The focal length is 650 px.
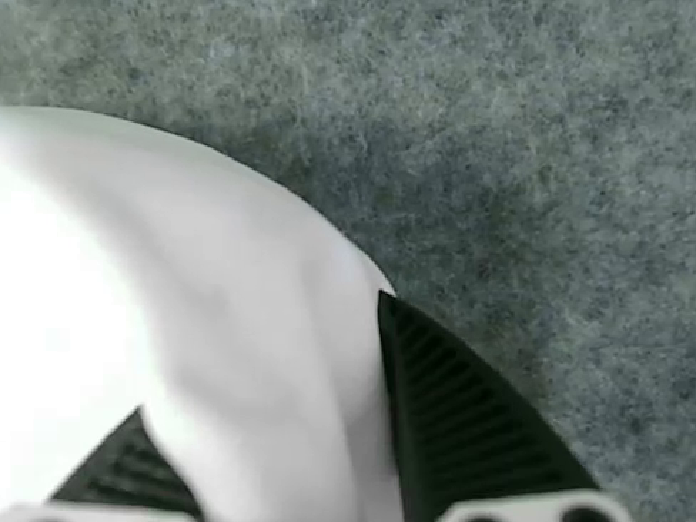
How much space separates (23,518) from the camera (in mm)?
77

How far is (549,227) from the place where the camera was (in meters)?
0.14

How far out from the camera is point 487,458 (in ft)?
0.29

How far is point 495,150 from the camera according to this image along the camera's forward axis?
13.9 centimetres

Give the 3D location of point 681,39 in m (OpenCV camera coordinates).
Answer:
(0.068, -0.045, 0.129)

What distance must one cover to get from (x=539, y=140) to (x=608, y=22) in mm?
27

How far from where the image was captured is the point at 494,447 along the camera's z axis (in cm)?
9.0

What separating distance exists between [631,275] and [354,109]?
70mm

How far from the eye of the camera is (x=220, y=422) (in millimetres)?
92

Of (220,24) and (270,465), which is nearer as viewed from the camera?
(270,465)

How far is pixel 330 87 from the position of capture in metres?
0.14

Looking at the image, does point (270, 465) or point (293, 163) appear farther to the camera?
point (293, 163)

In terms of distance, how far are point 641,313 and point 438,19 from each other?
0.253 ft

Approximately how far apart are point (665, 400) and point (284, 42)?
115mm

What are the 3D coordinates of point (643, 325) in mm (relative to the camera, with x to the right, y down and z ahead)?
(65, 14, 141)

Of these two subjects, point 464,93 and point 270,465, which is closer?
point 270,465

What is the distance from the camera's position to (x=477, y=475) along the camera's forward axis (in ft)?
0.28
